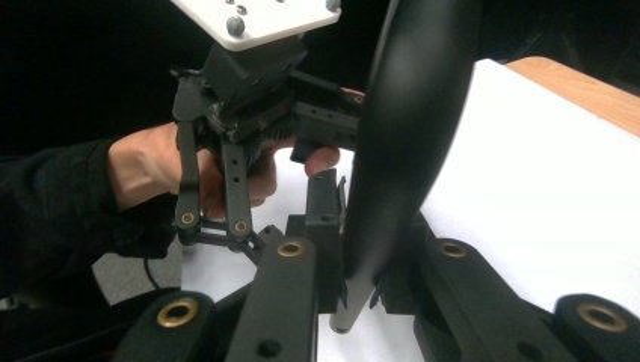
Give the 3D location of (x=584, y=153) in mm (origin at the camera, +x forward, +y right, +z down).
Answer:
(347, 283, -29)

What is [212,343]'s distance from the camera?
2.24 inches

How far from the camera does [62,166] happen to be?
0.836 ft

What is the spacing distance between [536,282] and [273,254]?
0.27 metres

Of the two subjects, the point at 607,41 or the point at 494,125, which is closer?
the point at 494,125

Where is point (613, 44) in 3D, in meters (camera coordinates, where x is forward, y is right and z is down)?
(1.153, 1.038, -0.479)

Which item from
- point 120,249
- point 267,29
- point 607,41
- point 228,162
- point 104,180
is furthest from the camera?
point 607,41

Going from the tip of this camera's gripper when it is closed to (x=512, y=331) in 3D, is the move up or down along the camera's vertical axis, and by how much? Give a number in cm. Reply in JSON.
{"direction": "down", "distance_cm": 1.7}

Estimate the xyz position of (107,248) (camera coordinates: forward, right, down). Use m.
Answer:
(0.278, -0.181, 0.058)

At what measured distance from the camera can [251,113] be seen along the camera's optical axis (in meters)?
0.18

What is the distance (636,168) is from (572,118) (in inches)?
3.69

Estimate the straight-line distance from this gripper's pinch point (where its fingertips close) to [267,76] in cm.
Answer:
9.0

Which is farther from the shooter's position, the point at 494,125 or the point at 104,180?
the point at 494,125

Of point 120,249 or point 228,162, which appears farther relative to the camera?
point 120,249

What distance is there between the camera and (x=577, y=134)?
36.9cm

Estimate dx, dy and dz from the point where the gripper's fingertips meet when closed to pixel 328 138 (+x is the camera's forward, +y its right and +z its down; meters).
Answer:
(0.086, -0.003, -0.032)

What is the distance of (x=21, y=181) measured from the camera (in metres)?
0.26

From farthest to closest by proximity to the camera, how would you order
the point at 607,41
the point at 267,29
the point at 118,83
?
the point at 607,41 → the point at 118,83 → the point at 267,29

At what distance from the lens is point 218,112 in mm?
171

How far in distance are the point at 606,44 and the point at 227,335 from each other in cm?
160.8

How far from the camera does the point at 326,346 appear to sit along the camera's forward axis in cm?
25.2

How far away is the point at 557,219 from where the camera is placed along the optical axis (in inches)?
11.63

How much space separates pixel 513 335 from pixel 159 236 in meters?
0.30

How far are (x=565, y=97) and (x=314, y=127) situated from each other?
0.43 m

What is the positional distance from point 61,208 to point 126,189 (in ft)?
0.17

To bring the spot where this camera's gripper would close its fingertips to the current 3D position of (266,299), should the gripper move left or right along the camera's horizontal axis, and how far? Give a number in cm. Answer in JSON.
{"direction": "left", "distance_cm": 1.8}

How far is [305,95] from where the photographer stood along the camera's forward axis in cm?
20.9
